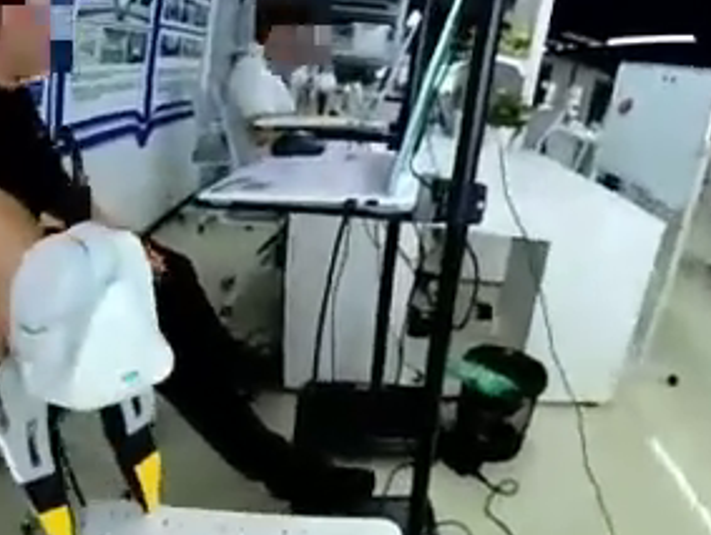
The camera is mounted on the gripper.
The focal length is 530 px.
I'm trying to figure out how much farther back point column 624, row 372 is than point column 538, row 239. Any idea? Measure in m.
0.41 meters
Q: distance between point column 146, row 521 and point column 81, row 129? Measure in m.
2.47 meters
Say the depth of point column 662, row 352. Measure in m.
2.30 meters
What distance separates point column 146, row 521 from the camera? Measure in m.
0.31 meters
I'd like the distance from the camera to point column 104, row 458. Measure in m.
1.42 meters
